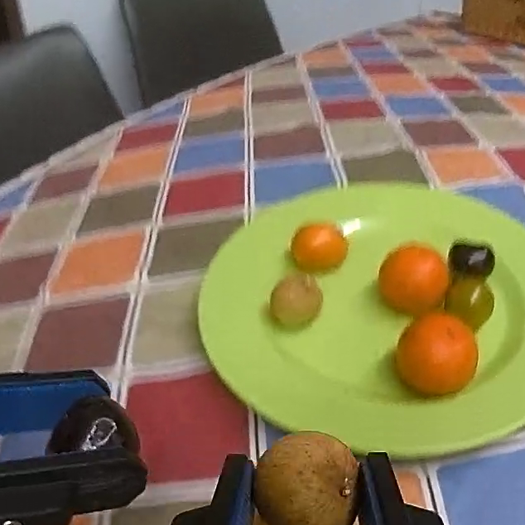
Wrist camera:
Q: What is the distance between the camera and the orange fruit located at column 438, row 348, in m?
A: 0.231 meters
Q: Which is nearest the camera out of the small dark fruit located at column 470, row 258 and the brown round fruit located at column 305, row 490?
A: the brown round fruit
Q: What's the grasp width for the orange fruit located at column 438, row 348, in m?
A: 0.040 meters
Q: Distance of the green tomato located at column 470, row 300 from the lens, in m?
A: 0.266 meters
